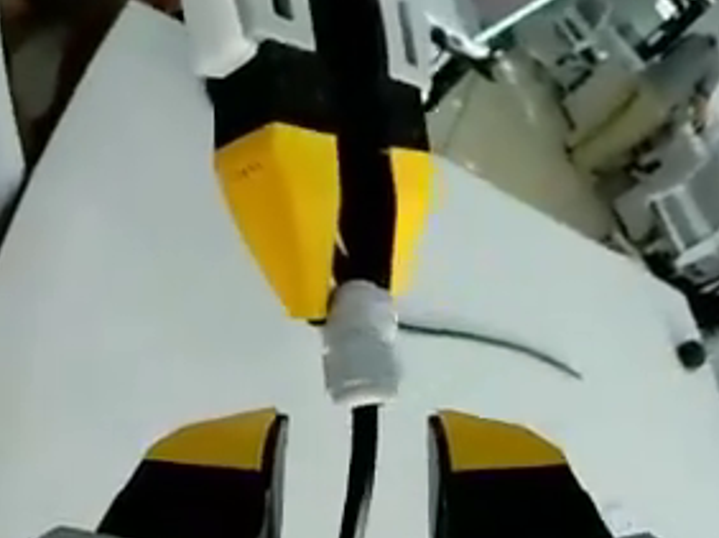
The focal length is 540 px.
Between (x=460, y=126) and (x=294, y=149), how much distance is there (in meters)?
2.597

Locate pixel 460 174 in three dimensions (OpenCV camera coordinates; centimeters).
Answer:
(12.9, -11.8, 67.5)

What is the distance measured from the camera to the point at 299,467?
33.7 cm

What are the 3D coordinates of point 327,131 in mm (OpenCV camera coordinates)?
(-8, -34, 131)

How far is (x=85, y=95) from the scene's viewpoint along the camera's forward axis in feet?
1.209

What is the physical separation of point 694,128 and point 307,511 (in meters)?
3.606

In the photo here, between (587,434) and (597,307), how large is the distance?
0.241 metres

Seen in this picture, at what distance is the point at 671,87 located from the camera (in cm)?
285.2

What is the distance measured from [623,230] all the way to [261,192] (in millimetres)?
3523

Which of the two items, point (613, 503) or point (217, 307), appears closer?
point (217, 307)

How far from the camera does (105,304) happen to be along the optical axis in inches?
12.13

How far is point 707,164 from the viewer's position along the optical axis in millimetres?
2436

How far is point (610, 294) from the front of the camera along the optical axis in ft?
2.603

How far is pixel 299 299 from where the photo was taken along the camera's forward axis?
13.4cm

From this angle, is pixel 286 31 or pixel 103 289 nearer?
pixel 286 31

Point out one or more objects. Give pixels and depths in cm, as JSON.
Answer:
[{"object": "gland", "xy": [360, 350], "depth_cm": 13.3}]

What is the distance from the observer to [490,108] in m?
2.971

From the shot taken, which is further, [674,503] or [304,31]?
[674,503]
